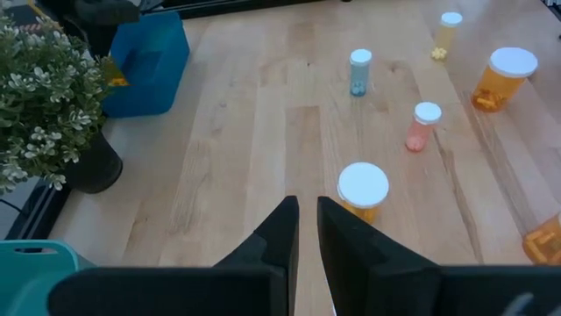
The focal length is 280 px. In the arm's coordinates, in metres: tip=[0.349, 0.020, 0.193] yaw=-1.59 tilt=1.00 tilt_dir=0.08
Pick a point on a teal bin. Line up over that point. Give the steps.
Teal bin: at (33, 269)
Going straight down, the gripper lands at: (324, 305)
Gap right in the picture ≈ -0.304 m
Gap up in the picture ≈ 0.035 m
Picture right, in the arm's axes = (cos(yaw), sin(yaw)) = (cos(-1.59), sin(-1.59)) = (-0.019, -1.000)
Picture up, in the arm's axes = (-sin(yaw), cos(yaw)) = (1.000, -0.019)
Move = gap right × picture right + gap up × picture up = -0.304 × (-0.019, -1.000) + 0.035 × (1.000, -0.019) = (0.041, 0.303) m
New position = tip + move = (0.349, 0.020) + (0.041, 0.303) = (0.390, 0.323) m
Distance to move = √(0.041² + 0.303²) = 0.306 m
Lined up already (within 0.02 m)? 0.306 ≥ 0.02, so no
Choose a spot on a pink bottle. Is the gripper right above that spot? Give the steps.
Pink bottle: at (427, 115)
Going straight down, the gripper lands at: (324, 305)
Gap right in the picture ≈ 0.123 m
Gap up in the picture ≈ 0.164 m
Picture right, in the arm's axes = (cos(yaw), sin(yaw)) = (cos(-1.59), sin(-1.59)) = (-0.019, -1.000)
Picture up, in the arm's axes = (-sin(yaw), cos(yaw)) = (1.000, -0.019)
Move = gap right × picture right + gap up × picture up = 0.123 × (-0.019, -1.000) + 0.164 × (1.000, -0.019) = (0.162, -0.126) m
New position = tip + move = (0.349, 0.020) + (0.162, -0.126) = (0.511, -0.106) m
Distance to move = √(0.162² + (-0.126)²) = 0.205 m
Lined up (within 0.02 m)? 0.205 ≥ 0.02, so no
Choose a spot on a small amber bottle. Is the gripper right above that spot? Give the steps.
Small amber bottle: at (542, 240)
Going straight down, the gripper lands at: (324, 305)
Gap right in the picture ≈ 0.196 m
Gap up in the picture ≈ 0.042 m
Picture right, in the arm's axes = (cos(yaw), sin(yaw)) = (cos(-1.59), sin(-1.59)) = (-0.019, -1.000)
Picture up, in the arm's axes = (-sin(yaw), cos(yaw)) = (1.000, -0.019)
Move = gap right × picture right + gap up × picture up = 0.196 × (-0.019, -1.000) + 0.042 × (1.000, -0.019) = (0.038, -0.197) m
New position = tip + move = (0.349, 0.020) + (0.038, -0.197) = (0.387, -0.177) m
Distance to move = √(0.038² + (-0.197)²) = 0.201 m
Lined up (within 0.02 m)? 0.201 ≥ 0.02, so no
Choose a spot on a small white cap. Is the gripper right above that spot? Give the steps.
Small white cap: at (513, 61)
Going straight down, the gripper lands at: (324, 305)
Gap right in the picture ≈ 0.231 m
Gap up in the picture ≈ 0.226 m
Picture right, in the arm's axes = (cos(yaw), sin(yaw)) = (cos(-1.59), sin(-1.59)) = (-0.019, -1.000)
Picture up, in the arm's axes = (-sin(yaw), cos(yaw)) = (1.000, -0.019)
Move = gap right × picture right + gap up × picture up = 0.231 × (-0.019, -1.000) + 0.226 × (1.000, -0.019) = (0.222, -0.235) m
New position = tip + move = (0.349, 0.020) + (0.222, -0.235) = (0.571, -0.215) m
Distance to move = √(0.222² + (-0.235)²) = 0.323 m
Lined up (within 0.02 m)? 0.323 ≥ 0.02, so no
